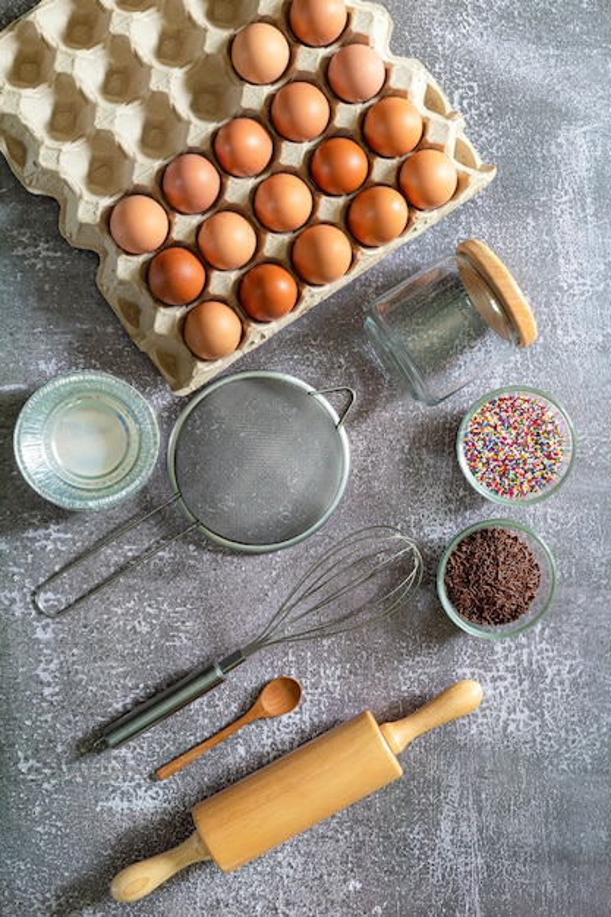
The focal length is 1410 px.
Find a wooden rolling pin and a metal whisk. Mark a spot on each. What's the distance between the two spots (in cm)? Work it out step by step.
Wooden rolling pin: at (298, 791), depth ≈ 103.7 cm
Metal whisk: at (304, 614), depth ≈ 107.5 cm
Offset in the image plane ≈ 12.6 cm
Depth offset = 107.5 - 103.7 = 3.8 cm
Distance = √(offset in the image plane² + depth offset²) = √(12.6² + 3.8²) = 13.2 cm
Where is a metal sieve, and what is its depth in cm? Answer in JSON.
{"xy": [245, 470], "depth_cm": 106.2}
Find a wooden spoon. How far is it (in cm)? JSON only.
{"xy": [260, 709], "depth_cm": 107.0}
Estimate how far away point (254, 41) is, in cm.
97.8
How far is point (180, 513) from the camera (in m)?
1.070
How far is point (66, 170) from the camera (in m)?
1.000
